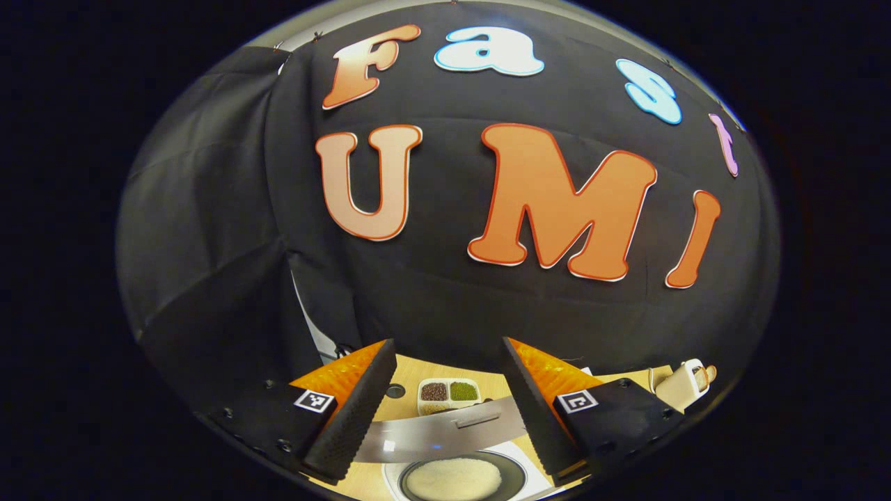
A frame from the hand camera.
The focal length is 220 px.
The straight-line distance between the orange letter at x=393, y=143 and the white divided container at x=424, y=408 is 667 millimetres.
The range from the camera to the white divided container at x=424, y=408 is 406 millimetres.
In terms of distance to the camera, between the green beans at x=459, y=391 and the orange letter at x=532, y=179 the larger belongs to the green beans.
